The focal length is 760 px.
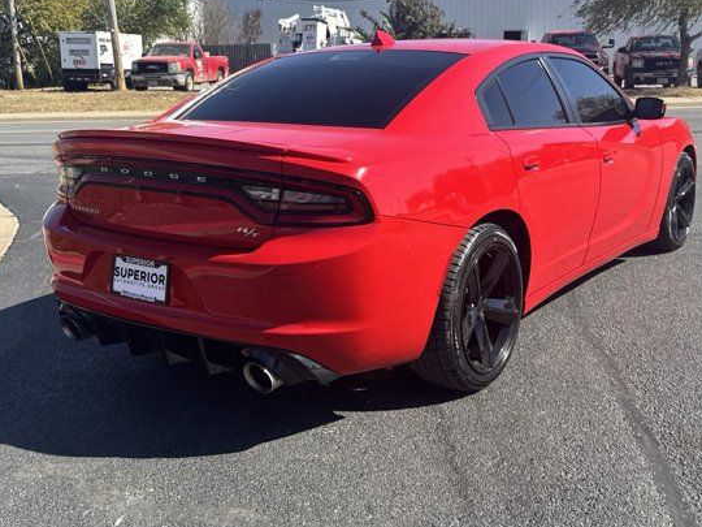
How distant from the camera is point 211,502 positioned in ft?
8.97

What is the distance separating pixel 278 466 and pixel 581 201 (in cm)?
228

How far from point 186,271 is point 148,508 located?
886 millimetres

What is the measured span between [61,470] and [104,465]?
0.53 ft

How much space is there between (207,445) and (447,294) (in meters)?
1.18

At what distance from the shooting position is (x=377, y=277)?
286 cm

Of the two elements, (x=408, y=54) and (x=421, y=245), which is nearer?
(x=421, y=245)

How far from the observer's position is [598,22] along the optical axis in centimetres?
2709

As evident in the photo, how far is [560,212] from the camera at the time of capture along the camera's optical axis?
13.1 ft

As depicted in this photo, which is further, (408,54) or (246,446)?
(408,54)

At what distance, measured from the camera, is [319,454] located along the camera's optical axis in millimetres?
3050

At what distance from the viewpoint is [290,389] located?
3.65 metres

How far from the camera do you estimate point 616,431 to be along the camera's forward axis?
124 inches

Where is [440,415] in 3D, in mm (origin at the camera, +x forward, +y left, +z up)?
(3340, -395, -674)

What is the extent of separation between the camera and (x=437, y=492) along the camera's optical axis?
2747mm

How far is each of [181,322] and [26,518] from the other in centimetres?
88

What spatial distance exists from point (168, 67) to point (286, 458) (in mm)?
27819

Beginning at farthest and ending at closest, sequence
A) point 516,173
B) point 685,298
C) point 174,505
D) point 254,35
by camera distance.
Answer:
point 254,35 → point 685,298 → point 516,173 → point 174,505

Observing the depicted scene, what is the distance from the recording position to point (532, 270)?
12.6ft

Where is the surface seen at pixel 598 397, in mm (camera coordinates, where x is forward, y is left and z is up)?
(3464, -1142, -618)

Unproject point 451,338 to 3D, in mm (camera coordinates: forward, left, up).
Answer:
(3223, -431, -322)

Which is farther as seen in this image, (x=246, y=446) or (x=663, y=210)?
(x=663, y=210)

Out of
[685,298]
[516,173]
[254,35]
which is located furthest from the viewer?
[254,35]
